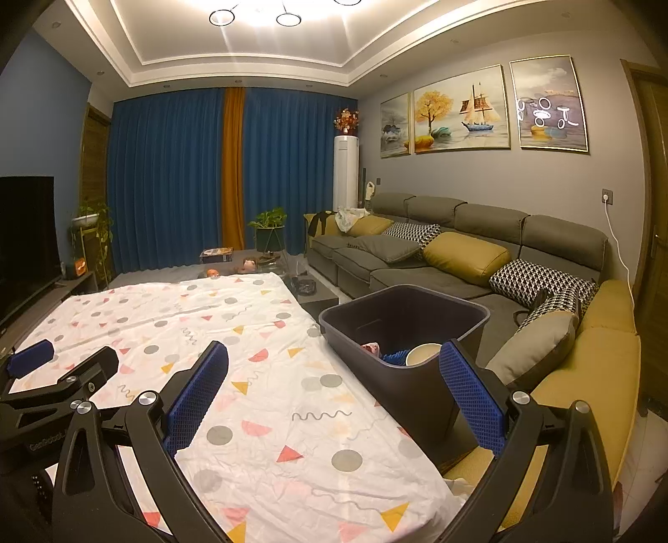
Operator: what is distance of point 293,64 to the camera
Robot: Approx. 96.0 inches
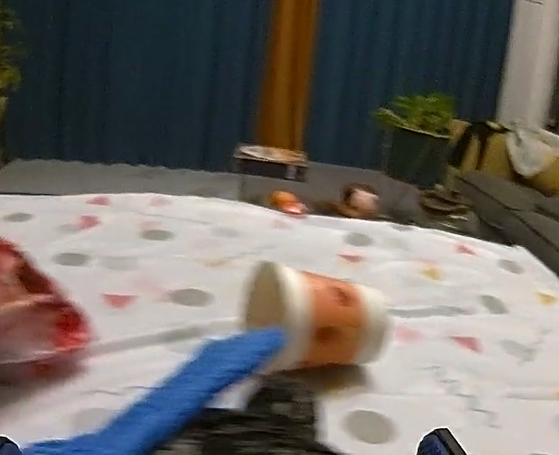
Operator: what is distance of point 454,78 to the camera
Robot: Approx. 128.8 inches
